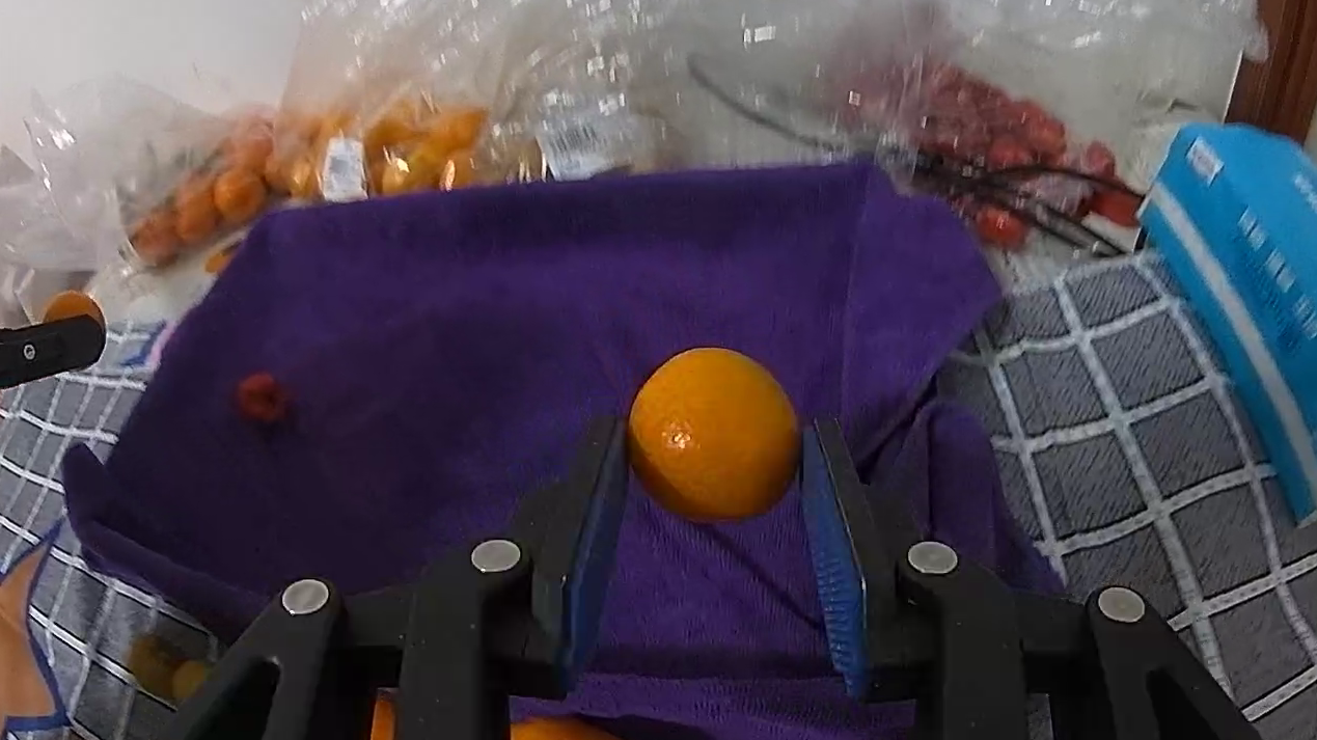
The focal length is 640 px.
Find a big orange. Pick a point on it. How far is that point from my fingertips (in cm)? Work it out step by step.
Where the fingertips would meet: at (719, 451), depth ~ 12.9 cm
Big orange: at (710, 428), depth ~ 11.0 cm
Ahead = object depth - fingertip depth = 11.0 - 12.9 = -1.9 cm
Right of the fingertips ~ -0.2 cm
Down from the fingertips ~ -1.0 cm
Straight-line distance = sqrt(ahead**2 + right**2 + down**2) = sqrt((-1.9)**2 + (-0.2)**2 + (-1.0)**2) = 2.2 cm
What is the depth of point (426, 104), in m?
0.336
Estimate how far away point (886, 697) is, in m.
0.064
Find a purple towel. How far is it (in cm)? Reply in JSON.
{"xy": [444, 344], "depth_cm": 25.4}
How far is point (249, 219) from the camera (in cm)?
36.4
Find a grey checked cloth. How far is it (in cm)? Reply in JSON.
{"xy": [1125, 413], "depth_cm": 19.1}
